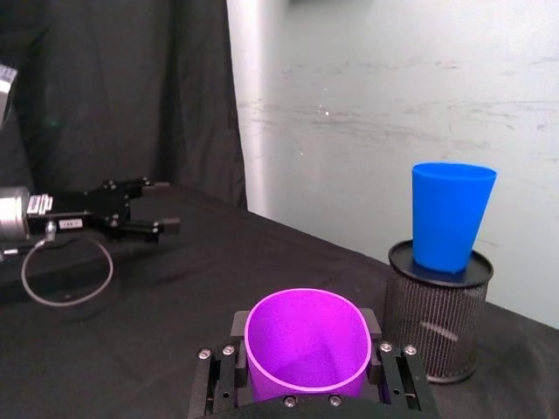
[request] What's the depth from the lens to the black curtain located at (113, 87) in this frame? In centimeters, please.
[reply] 78.9
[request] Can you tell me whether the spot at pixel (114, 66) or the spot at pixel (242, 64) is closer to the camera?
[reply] spot at pixel (114, 66)
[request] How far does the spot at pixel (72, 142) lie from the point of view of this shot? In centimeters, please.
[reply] 77.3
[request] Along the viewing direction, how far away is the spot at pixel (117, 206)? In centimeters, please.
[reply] 38.4
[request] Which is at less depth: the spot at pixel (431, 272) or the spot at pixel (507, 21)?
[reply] spot at pixel (431, 272)
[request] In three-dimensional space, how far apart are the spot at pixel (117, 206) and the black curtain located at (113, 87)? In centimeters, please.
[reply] 53.1
